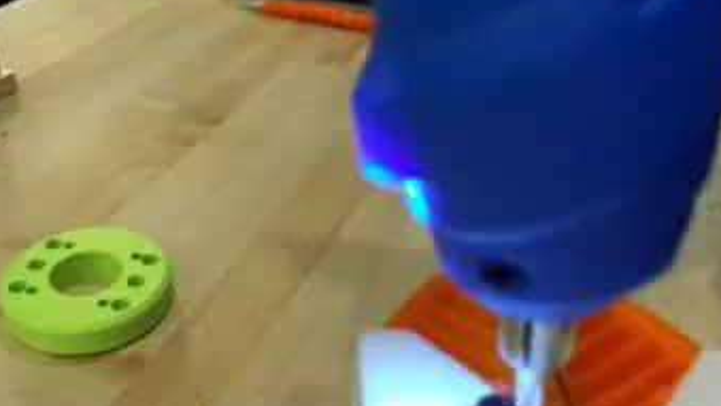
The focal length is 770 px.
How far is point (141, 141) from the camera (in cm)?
56.9
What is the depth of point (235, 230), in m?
0.48
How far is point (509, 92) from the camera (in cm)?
10.5
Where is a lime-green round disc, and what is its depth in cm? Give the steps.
Position in the image: (88, 279)
Edges: (1, 291), (171, 291)
Size in the image = 171 - 1 = 170 px
Actual size ≈ 8.7 cm
Depth = focal length · actual size / size in the image = 770 · 8.7 / 170 = 39.4 cm
